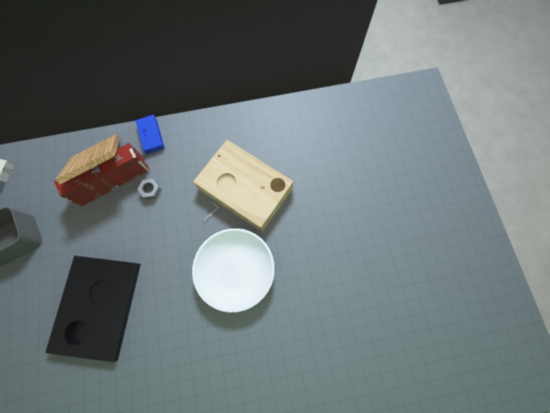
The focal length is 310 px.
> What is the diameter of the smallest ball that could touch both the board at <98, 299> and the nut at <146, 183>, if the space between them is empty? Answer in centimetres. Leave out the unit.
11.2
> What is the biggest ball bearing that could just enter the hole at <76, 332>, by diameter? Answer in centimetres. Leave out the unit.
3.7
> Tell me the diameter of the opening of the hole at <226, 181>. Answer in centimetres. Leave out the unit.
3.3
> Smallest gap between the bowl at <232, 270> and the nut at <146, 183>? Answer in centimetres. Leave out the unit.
12.9
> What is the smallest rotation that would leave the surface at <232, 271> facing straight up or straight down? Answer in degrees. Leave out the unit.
0
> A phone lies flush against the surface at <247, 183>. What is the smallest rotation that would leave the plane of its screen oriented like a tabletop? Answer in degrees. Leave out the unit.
0
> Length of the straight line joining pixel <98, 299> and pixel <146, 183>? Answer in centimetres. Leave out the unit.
20.5
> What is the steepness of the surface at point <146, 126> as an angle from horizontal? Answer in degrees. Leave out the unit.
2
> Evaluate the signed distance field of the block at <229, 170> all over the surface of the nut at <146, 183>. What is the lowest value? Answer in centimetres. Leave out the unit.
6.5
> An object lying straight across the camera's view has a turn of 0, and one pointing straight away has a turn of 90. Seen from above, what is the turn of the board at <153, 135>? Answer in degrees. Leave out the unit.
70
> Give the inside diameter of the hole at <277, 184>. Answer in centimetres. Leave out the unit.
2.6
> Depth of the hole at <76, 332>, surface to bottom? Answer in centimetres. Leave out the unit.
1.4
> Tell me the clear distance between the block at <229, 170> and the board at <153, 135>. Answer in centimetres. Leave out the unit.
10.2
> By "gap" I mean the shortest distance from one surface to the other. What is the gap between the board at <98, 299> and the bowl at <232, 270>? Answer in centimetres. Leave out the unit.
9.8
